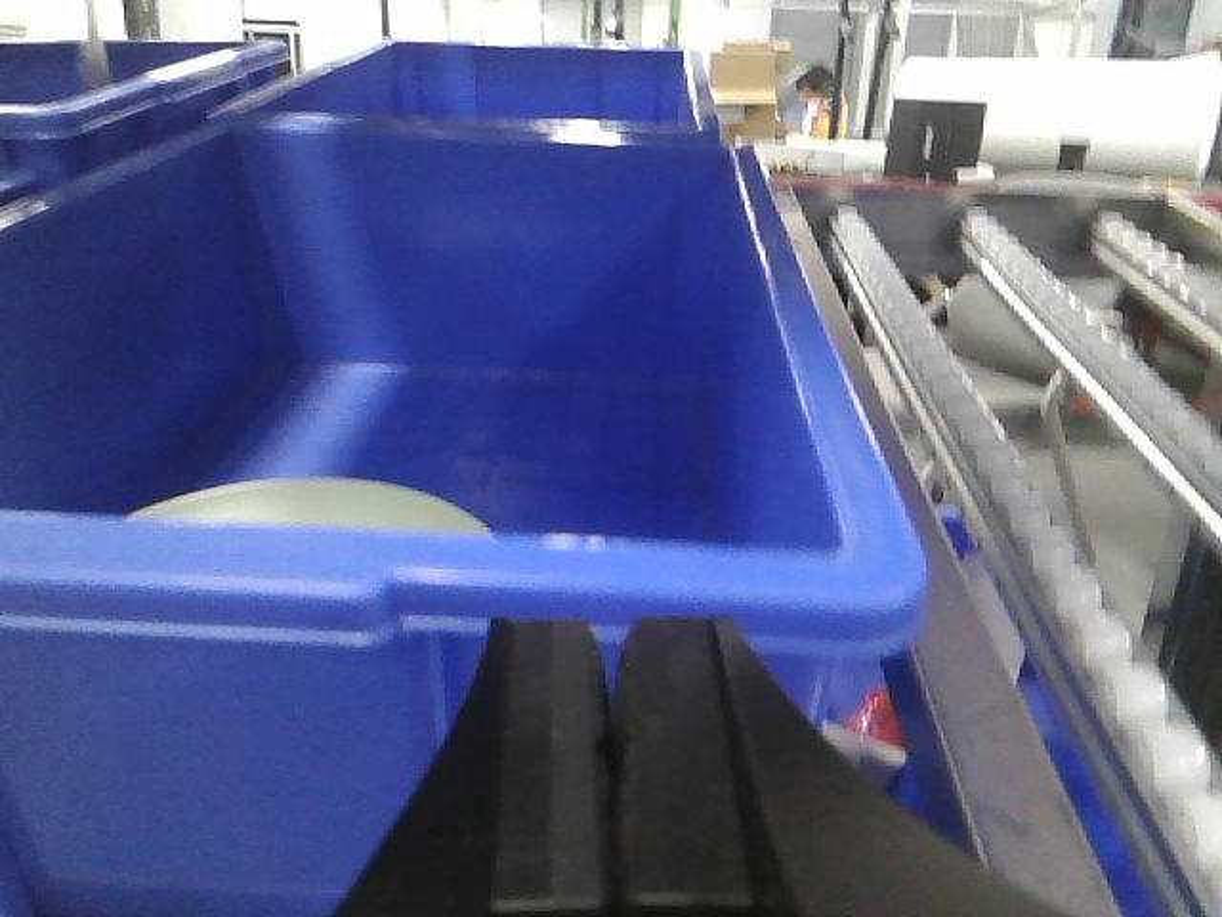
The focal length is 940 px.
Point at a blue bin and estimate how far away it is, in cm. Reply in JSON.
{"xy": [631, 90], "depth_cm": 100.3}
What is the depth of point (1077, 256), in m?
1.047
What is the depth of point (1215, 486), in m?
0.584
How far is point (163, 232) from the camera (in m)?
0.520
